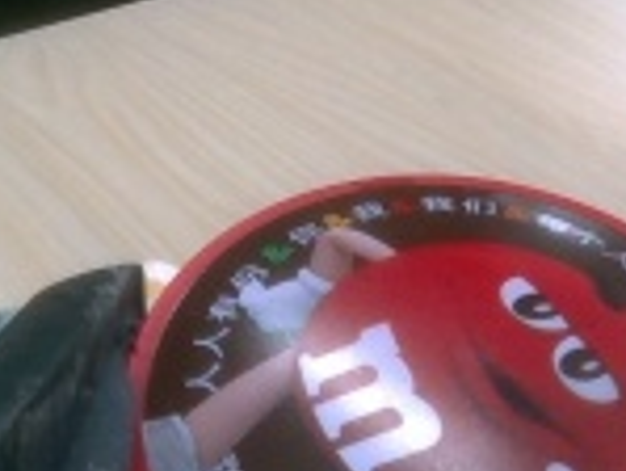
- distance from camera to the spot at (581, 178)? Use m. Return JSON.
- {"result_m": 0.391}
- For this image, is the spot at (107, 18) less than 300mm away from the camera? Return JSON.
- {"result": false}
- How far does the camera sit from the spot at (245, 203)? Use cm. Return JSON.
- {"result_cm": 37.4}
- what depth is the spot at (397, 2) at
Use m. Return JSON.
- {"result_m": 0.523}
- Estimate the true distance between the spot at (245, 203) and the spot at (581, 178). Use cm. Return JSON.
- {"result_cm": 14.5}
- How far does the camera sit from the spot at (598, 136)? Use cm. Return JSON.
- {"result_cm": 41.6}
